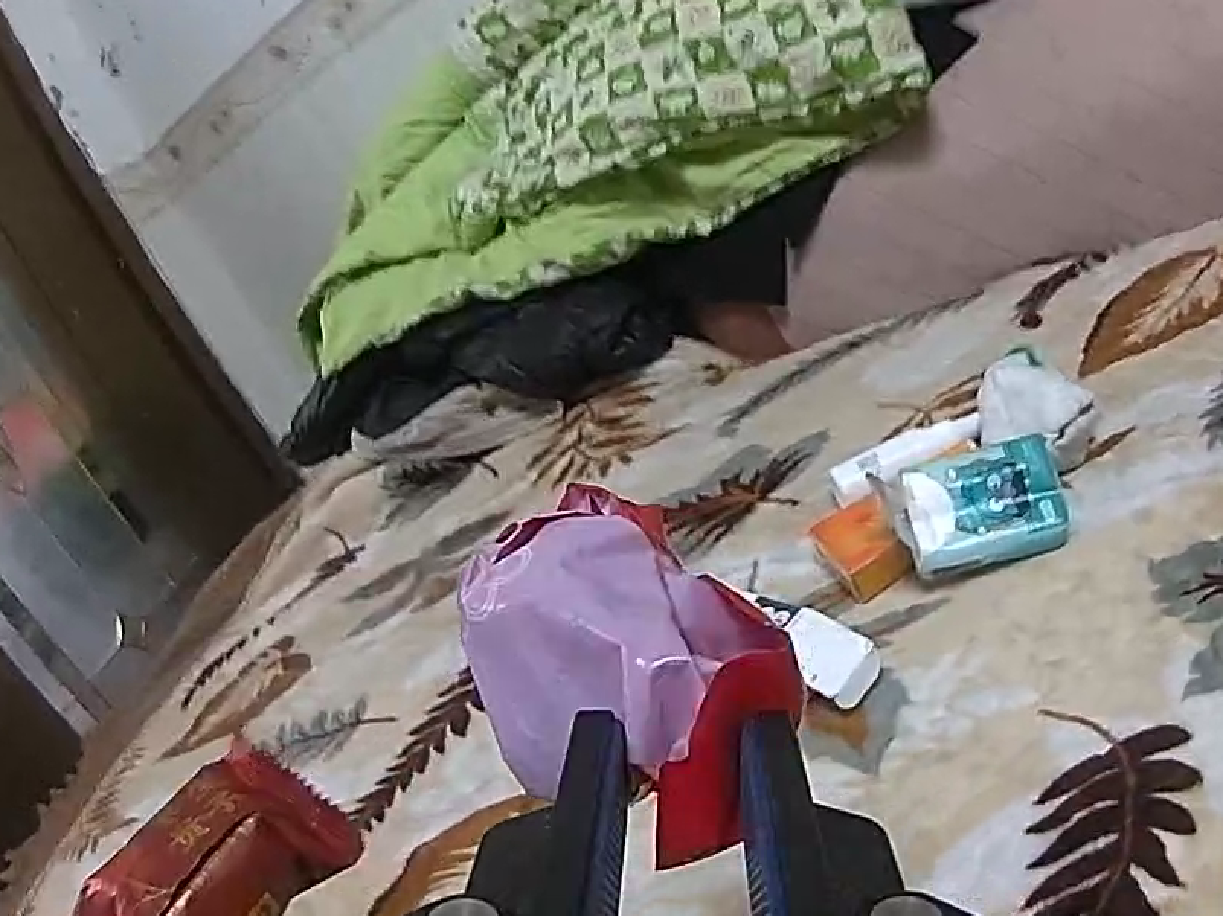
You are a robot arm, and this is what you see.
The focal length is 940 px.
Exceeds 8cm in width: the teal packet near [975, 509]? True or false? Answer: false
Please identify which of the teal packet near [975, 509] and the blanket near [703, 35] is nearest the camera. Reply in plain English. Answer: The nearer to the camera, of the teal packet near [975, 509] and the blanket near [703, 35], is the teal packet.
